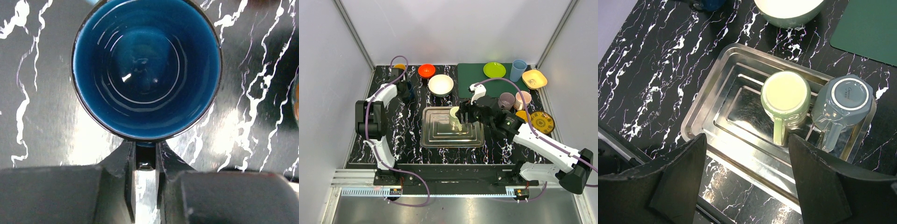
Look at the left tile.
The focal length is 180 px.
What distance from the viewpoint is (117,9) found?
10.5cm

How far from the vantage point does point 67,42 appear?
0.174 m

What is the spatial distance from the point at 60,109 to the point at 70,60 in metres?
0.053

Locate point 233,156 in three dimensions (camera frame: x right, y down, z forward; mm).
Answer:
(104, 53, 224)

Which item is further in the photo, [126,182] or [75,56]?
[75,56]

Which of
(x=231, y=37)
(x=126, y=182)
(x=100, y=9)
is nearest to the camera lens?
(x=126, y=182)

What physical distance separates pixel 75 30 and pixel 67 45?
0.017 metres

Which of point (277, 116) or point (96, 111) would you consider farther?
point (277, 116)

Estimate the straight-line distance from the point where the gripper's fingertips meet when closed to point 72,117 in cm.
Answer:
9.4

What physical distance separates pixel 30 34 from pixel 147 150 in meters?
0.156

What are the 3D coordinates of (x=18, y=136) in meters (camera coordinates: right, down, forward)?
(-0.142, 0.025, 0.194)

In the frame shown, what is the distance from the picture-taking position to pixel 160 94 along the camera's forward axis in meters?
0.151

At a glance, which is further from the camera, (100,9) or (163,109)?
(163,109)

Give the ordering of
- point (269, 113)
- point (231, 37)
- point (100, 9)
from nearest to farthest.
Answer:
point (100, 9) < point (231, 37) < point (269, 113)

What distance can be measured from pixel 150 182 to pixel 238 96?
0.146 metres

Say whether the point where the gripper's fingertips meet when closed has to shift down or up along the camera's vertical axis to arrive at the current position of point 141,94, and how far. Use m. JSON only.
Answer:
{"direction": "up", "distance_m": 0.036}

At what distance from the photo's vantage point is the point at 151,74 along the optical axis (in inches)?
6.05

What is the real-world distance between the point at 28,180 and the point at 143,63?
13.1cm

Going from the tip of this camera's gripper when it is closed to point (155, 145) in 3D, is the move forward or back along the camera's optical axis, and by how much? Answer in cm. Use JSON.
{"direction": "back", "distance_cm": 3.0}

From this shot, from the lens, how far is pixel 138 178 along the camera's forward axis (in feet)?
0.724

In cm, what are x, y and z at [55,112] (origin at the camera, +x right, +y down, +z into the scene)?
(-9.9, -0.2, 19.1)

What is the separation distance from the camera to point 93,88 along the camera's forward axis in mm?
119

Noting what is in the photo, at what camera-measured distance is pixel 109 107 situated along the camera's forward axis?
0.125m

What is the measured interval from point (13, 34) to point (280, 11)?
26.2 centimetres

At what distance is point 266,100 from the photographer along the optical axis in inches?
8.21

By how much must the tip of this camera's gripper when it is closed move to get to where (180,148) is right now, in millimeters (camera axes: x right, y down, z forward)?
(38, 21, 66)

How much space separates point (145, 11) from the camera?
0.371ft
